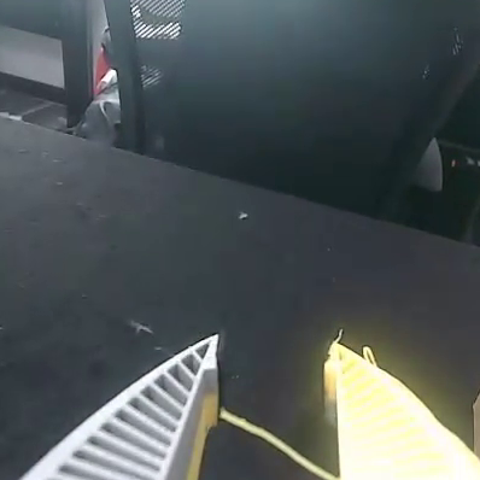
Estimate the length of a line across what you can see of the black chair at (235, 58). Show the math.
Actual size ≈ 49.0 cm
Endpoints: (110, 30), (449, 108)
Size in pixels = √((449 - 110)² + (108 - 30)²) = 348 px
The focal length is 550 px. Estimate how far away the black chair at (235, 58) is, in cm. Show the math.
Depth = focal length · actual size / size in pixels = 550 · 49.0 / 348 = 77.4 cm
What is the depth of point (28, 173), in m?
0.454
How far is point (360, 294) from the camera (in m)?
0.381
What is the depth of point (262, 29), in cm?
69.6
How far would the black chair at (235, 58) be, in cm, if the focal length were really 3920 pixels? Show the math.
Depth = focal length · actual size / size in pixels = 3920 · 49.0 / 348 = 552.0 cm
